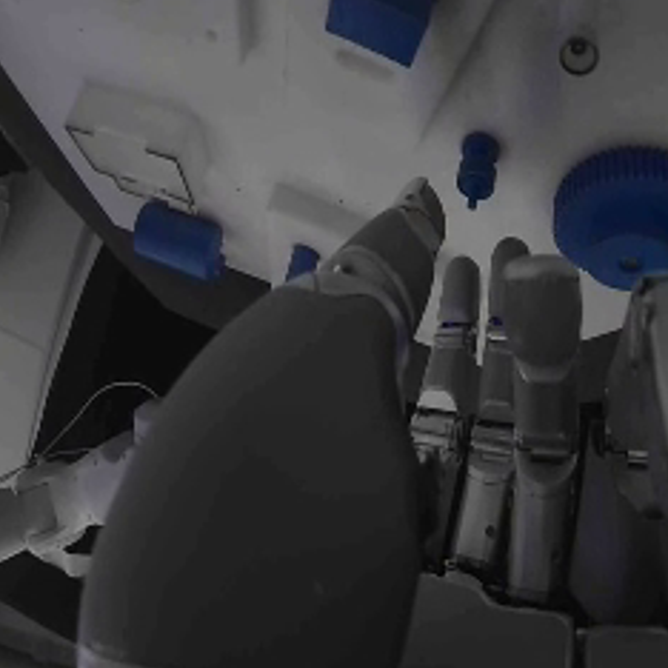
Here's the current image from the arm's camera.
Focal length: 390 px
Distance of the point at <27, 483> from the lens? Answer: 44.7 centimetres
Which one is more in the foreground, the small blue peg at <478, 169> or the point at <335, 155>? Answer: the small blue peg at <478, 169>
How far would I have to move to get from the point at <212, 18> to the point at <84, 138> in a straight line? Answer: 10.3 centimetres
